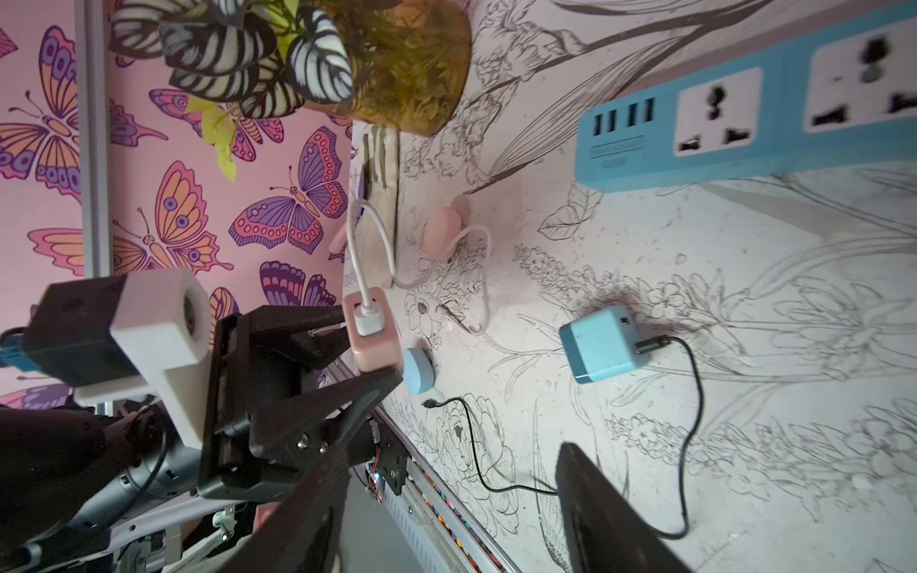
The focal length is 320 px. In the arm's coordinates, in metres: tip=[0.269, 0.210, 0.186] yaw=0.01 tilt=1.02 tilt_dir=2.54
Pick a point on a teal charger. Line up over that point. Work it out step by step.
Teal charger: pixel (600, 339)
Where the gripper would land: (683, 377)
Gap right in the picture ≈ -0.038 m
Gap up in the picture ≈ 0.021 m
Picture right, in the arm's axes = (cos(yaw), sin(yaw)) = (cos(0.01), sin(0.01)) = (1.000, 0.010)
Picture up, in the arm's axes = (-sin(yaw), cos(yaw)) = (-0.010, 1.000)
Move = gap right × picture right + gap up × picture up = -0.038 × (1.000, 0.010) + 0.021 × (-0.010, 1.000) = (-0.038, 0.021) m
Target = tip + move = (0.269, 0.210) + (-0.038, 0.021) = (0.231, 0.231) m
Length of the move = √((-0.038)² + 0.021²) = 0.043 m
Lined up before moving (within 0.02 m)? 0.043 ≥ 0.02, so no
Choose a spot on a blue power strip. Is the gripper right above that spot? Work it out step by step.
Blue power strip: pixel (810, 104)
Where the gripper would land: (683, 377)
Gap right in the picture ≈ 0.061 m
Gap up in the picture ≈ 0.125 m
Picture right, in the arm's axes = (cos(yaw), sin(yaw)) = (cos(0.01), sin(0.01)) = (1.000, 0.010)
Picture up, in the arm's axes = (-sin(yaw), cos(yaw)) = (-0.010, 1.000)
Move = gap right × picture right + gap up × picture up = 0.061 × (1.000, 0.010) + 0.125 × (-0.010, 1.000) = (0.060, 0.126) m
Target = tip + move = (0.269, 0.210) + (0.060, 0.126) = (0.329, 0.336) m
Length of the move = √(0.060² + 0.126²) = 0.140 m
Lined up (within 0.02 m)? 0.140 ≥ 0.02, so no
